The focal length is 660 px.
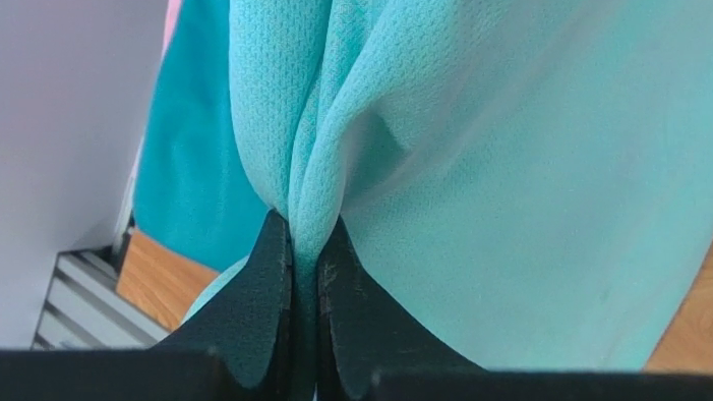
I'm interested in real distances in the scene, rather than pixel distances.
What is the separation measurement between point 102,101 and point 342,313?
1.408 feet

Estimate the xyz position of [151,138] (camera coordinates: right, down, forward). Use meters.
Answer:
(-0.111, -0.033, 0.347)

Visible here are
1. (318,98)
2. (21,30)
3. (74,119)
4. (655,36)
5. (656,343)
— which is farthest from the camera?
(74,119)

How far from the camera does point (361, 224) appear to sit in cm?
14.5

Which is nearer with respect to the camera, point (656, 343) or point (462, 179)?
point (462, 179)

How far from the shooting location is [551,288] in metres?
0.221

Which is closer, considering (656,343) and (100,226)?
(656,343)

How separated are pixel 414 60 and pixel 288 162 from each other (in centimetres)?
3.0

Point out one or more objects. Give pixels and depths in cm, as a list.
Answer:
- mint t-shirt (554, 94): 18.0 cm

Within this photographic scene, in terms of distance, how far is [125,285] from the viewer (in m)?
0.481

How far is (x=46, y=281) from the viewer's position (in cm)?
51.1

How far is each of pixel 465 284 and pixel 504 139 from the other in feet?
0.132

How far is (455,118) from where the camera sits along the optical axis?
14.6 cm

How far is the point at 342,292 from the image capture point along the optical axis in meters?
0.099

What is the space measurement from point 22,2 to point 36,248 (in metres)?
0.192

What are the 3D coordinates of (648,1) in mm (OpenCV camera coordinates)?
(87, -60, 198)

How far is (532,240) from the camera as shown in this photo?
0.200 metres

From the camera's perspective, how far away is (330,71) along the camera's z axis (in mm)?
118
